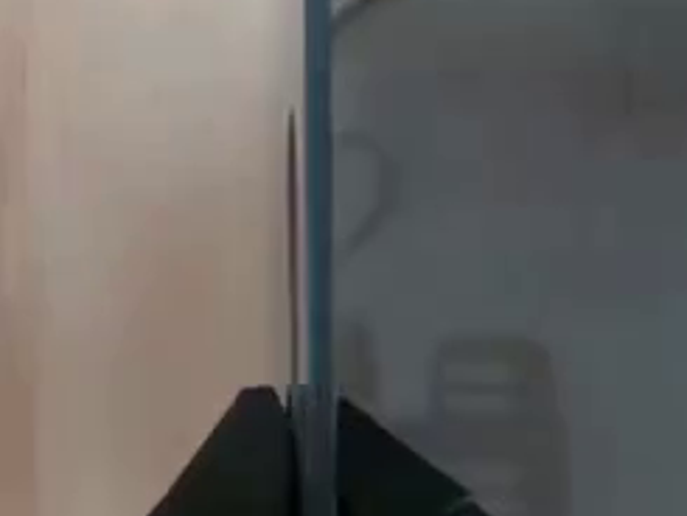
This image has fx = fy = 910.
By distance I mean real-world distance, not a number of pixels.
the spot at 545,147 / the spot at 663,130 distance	0.02m
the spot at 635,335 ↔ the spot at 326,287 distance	0.05m
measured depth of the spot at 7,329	0.14m
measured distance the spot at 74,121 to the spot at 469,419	0.08m
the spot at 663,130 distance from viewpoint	0.15m
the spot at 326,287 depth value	0.14m
